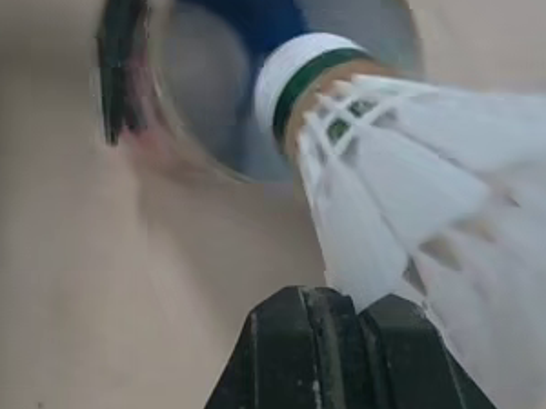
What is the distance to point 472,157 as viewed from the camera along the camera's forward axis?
10.4 cm

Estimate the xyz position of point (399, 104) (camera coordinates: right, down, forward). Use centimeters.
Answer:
(1.9, -1.5, 11.1)

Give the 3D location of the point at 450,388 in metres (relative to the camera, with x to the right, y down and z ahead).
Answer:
(0.017, 0.017, 0.066)

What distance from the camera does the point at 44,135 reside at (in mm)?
276

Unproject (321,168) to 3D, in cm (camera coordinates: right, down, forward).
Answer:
(0.8, -0.6, 11.3)

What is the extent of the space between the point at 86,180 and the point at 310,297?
0.199 metres

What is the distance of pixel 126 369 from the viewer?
221 mm

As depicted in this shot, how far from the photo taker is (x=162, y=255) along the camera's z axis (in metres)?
0.259

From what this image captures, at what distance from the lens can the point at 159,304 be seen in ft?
0.799

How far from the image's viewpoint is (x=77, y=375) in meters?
0.214

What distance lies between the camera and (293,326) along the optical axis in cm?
7.6

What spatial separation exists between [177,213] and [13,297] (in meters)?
0.073

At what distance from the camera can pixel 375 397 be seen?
0.066 meters

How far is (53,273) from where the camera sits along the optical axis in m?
0.236
